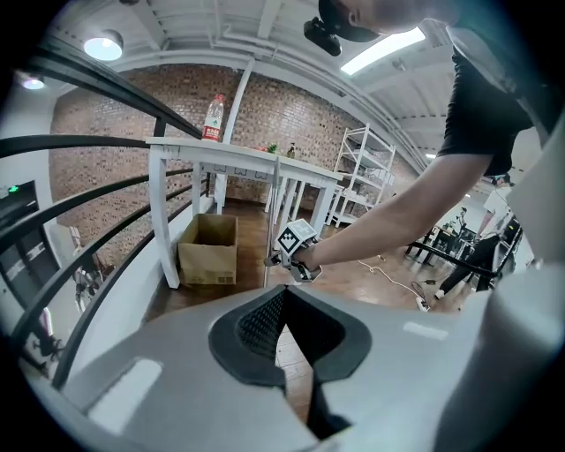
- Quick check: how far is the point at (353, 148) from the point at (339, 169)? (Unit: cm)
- about 50.3 centimetres
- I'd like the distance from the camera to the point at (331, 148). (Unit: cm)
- about 212.4 centimetres
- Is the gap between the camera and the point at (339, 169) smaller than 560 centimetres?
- yep
